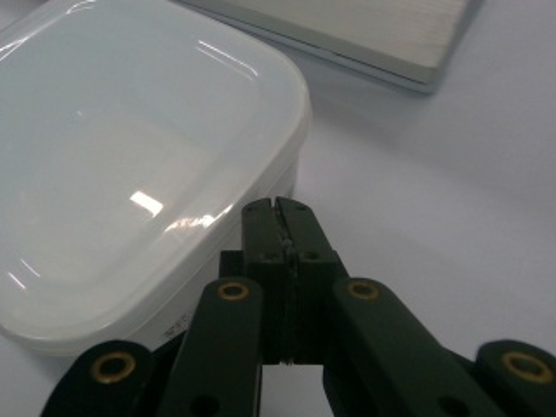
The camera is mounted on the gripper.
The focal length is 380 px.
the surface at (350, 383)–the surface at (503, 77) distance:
8 inches
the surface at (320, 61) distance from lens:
8 inches
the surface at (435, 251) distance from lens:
6 inches
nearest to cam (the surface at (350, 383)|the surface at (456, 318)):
the surface at (350, 383)
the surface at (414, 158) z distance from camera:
7 inches
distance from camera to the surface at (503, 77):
8 inches
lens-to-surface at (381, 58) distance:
8 inches
